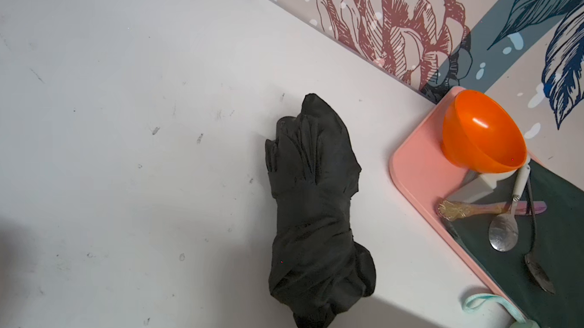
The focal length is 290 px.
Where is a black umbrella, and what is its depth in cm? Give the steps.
Position in the image: (316, 219)
Endpoints: (299, 113), (328, 325)
Span in pixels = sqrt((328 - 299)^2 + (325 - 113)^2) = 214 px
Real span: about 17.3 cm
Depth = focal length * real span / span in pixels = 290 * 17.3 / 214 = 23.4 cm
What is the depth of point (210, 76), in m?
0.32
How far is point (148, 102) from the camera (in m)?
0.28
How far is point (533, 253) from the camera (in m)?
0.37
